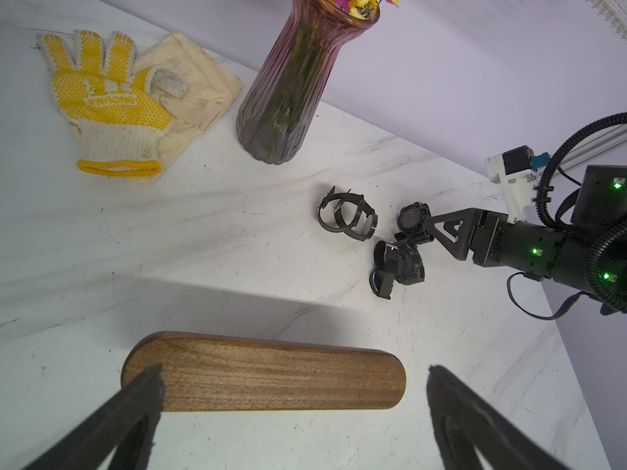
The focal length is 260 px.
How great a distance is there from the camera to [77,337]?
22.7cm

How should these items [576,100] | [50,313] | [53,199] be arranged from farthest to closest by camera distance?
[576,100] > [53,199] > [50,313]

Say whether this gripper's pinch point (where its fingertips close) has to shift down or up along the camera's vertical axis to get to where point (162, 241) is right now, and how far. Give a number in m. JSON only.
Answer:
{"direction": "up", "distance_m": 0.043}

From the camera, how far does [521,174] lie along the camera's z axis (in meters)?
0.35

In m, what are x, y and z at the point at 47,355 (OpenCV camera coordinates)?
(-0.228, 0.097, 0.213)

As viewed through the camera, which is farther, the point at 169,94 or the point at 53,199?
the point at 169,94

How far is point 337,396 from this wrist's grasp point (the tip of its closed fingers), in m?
0.17

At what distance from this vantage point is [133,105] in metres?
0.30

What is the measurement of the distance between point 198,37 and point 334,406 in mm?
534

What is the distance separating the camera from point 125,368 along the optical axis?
17.4cm

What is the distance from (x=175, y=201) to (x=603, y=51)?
29.72 inches

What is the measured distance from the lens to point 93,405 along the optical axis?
8.55 inches

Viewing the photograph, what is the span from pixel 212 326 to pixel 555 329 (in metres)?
0.76

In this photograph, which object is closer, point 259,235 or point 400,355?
point 259,235

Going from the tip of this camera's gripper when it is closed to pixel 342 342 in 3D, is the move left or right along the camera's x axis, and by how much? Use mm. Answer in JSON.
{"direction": "right", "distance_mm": 43}

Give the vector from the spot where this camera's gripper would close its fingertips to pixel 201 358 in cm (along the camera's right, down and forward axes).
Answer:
(-7.9, 3.8, 9.9)

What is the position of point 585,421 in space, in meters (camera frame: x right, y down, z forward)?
(0.536, 0.344, 0.559)

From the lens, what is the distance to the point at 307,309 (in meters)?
0.35

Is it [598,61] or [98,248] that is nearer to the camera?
[98,248]

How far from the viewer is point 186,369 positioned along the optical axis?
0.19 meters

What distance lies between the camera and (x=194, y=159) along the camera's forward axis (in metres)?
0.35

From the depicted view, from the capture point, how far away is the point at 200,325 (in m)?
0.28

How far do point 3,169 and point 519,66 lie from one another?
0.78 m

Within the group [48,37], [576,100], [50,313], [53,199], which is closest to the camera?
[50,313]

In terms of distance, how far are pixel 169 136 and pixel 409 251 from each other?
0.37 m

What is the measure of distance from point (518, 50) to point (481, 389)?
1.808 feet

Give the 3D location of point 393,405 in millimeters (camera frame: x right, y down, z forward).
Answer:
(78, 157, 268)
